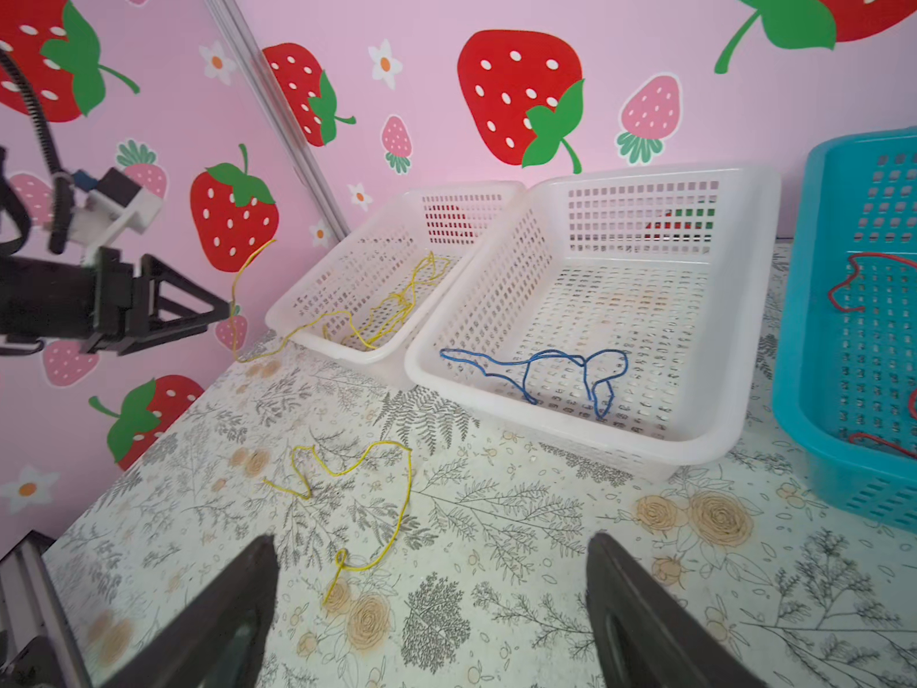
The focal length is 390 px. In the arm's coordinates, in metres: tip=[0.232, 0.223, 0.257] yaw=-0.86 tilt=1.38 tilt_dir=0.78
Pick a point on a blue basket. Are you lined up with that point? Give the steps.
Blue basket: pixel (851, 352)
Spot straight below the gripper: below the picture
Offset right in the picture ~ 0.301 m
Offset up in the picture ~ 0.203 m
Picture right, in the arm's axes = (cos(yaw), sin(yaw)) = (cos(-0.86), sin(-0.86)) = (0.652, -0.758)
Picture up, in the arm's axes = (-sin(yaw), cos(yaw)) = (0.758, 0.652)
Move = offset right * picture right + offset up * picture up = 0.301 * (0.652, -0.758) + 0.203 * (0.758, 0.652) = (0.350, -0.096) m
Target = tip + move = (0.232, 0.223) + (0.350, -0.096) = (0.582, 0.127) m
Distance to move = sqrt(0.350**2 + (-0.096)**2) = 0.363 m
Lined up (within 0.02 m)? 0.363 >= 0.02, so no
